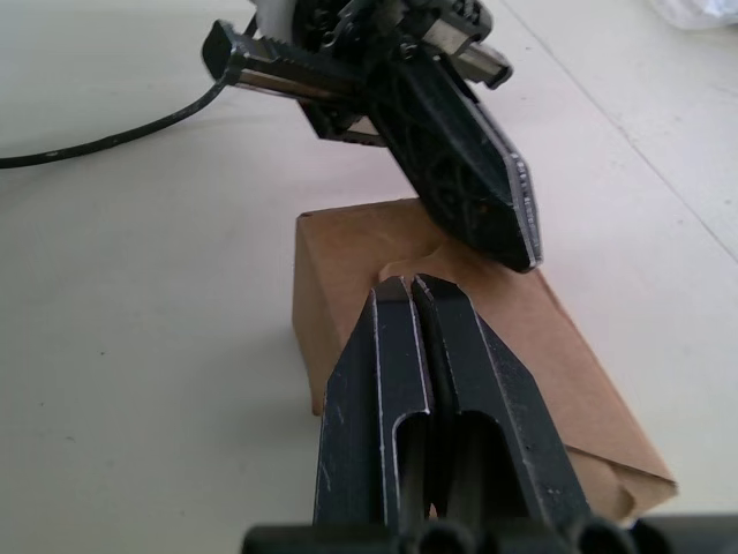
[INFO] distant one of the point at (465,459), the point at (374,111): The point at (374,111).
[INFO] distant one of the point at (303,426), the point at (249,69): The point at (303,426).
[INFO] the point at (511,269) observed depth: 4.9 inches.
